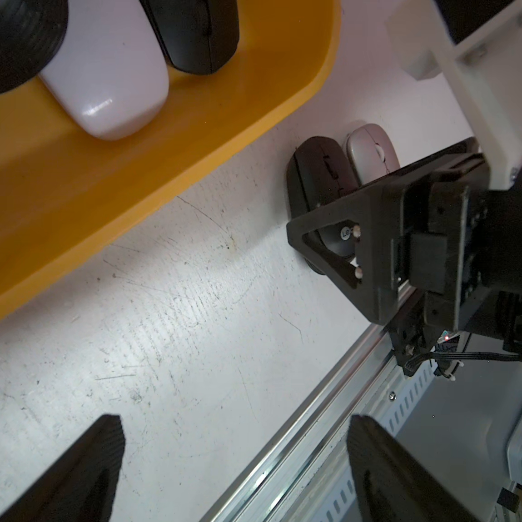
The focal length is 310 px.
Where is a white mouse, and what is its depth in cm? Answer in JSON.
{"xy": [106, 75], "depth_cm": 13.4}
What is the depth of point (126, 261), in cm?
16.9
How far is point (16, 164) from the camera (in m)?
0.137
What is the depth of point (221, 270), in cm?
20.3
